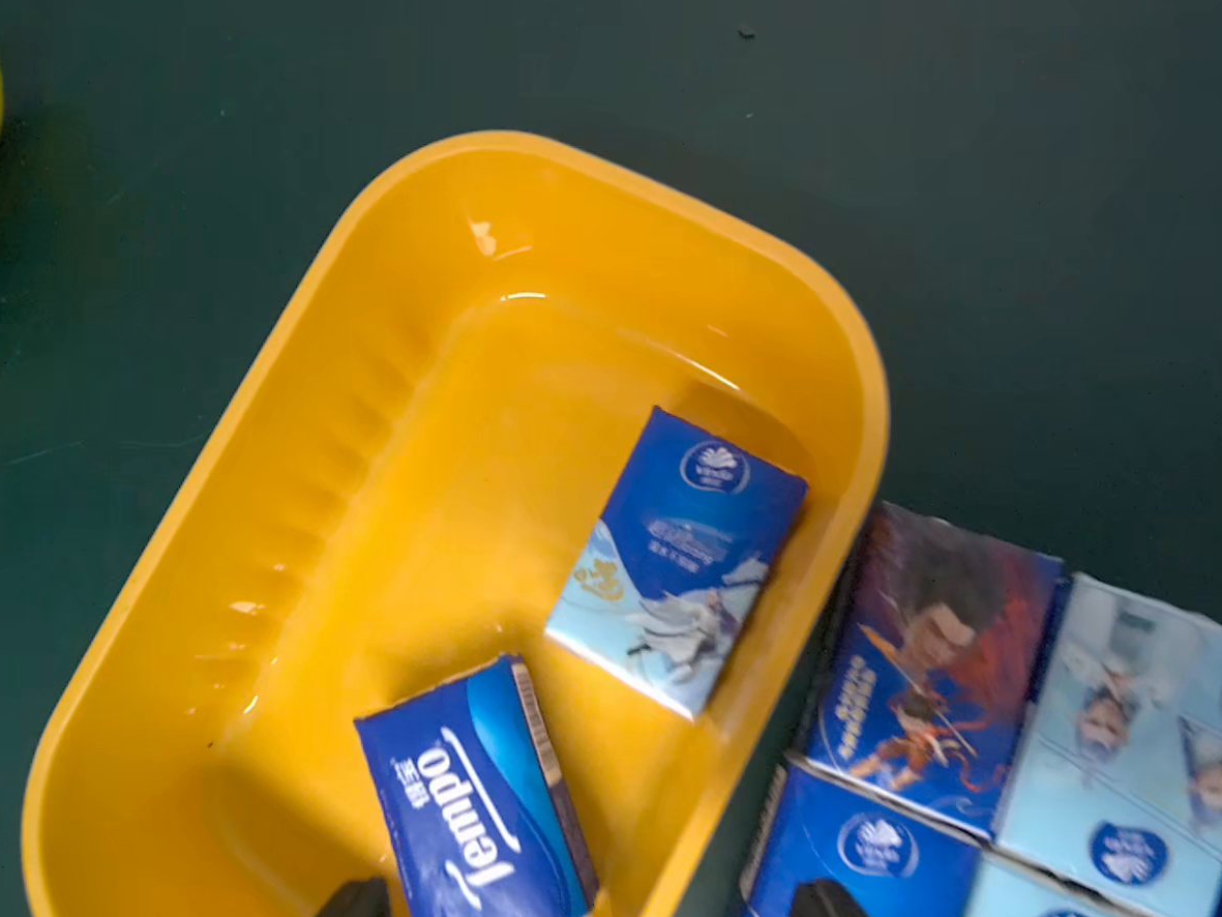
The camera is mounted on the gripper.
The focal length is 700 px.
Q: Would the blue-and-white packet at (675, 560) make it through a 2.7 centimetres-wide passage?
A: Nope
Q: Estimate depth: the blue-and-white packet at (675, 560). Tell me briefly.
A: In camera coordinates, the blue-and-white packet at (675, 560) has a depth of 209 millimetres.
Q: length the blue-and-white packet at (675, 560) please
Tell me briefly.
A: From one end to the other, the blue-and-white packet at (675, 560) is roughly 75 millimetres.
